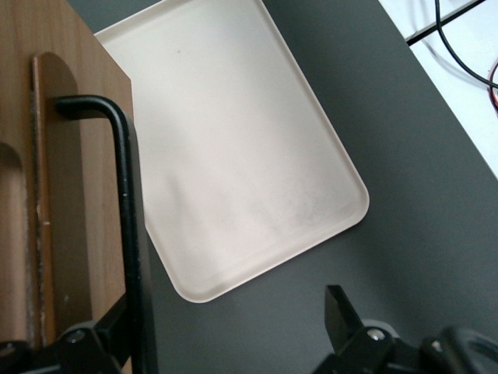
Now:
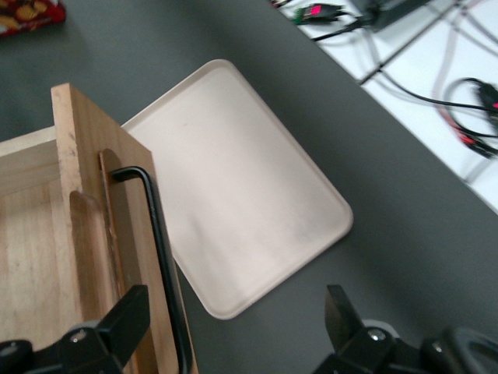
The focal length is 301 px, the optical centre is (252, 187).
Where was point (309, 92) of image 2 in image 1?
[343, 41]
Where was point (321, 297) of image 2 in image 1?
[315, 291]
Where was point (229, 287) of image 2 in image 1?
[206, 266]
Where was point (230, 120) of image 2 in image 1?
[239, 57]
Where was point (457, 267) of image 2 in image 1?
[471, 280]
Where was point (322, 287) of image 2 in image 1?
[319, 280]
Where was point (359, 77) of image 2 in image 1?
[408, 34]
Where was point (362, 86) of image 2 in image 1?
[410, 47]
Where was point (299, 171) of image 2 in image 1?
[315, 138]
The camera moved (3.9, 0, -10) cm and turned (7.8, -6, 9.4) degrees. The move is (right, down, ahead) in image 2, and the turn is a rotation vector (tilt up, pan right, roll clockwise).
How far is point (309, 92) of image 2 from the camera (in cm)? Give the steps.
In image 1: (343, 41)
Lens distortion: small
Corrected for the turn = (343, 41) rotated by (-7.8, 6, -9.4) degrees = (351, 70)
Parallax in x = 351 - 309 = 42 px
Pixels from centre = 351 - 252 = 99 px
Depth = (focal length · move right - pixels from centre · move ahead) / parallax = (301 · 3.9 - 99 · (-10)) / 42 = (1173.9 - (-990)) / 42 = 2163.9 / 42 = 51.5 cm
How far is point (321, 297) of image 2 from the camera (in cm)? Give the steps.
In image 1: (315, 291)
Lens distortion: small
Corrected for the turn = (315, 291) rotated by (-7.8, 6, -9.4) degrees = (375, 328)
Parallax in x = 375 - 321 = 54 px
Pixels from centre = 375 - 252 = 123 px
Depth = (focal length · move right - pixels from centre · move ahead) / parallax = (301 · 3.9 - 123 · (-10)) / 54 = (1173.9 - (-1230)) / 54 = 2403.9 / 54 = 44.5 cm
